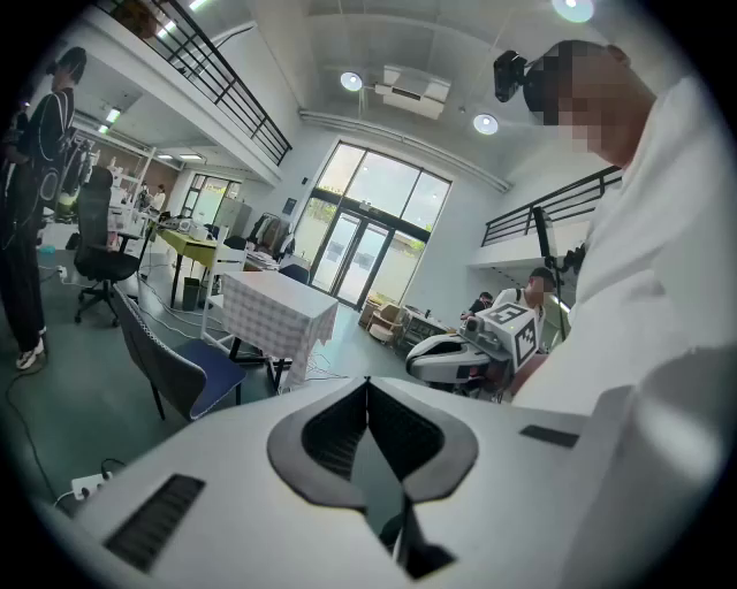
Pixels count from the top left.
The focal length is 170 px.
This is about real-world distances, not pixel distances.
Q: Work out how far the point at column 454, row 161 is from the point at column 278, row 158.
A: 4.78 metres
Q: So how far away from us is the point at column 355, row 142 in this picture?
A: 4.03 metres
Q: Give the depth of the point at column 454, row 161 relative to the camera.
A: 3.59 metres
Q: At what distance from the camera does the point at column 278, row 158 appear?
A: 3.82 metres
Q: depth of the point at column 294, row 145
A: 3.97 metres
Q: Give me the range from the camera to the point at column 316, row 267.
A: 4.52 metres
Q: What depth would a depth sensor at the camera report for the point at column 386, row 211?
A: 4.29 metres
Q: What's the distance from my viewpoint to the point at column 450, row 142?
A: 3.49 metres
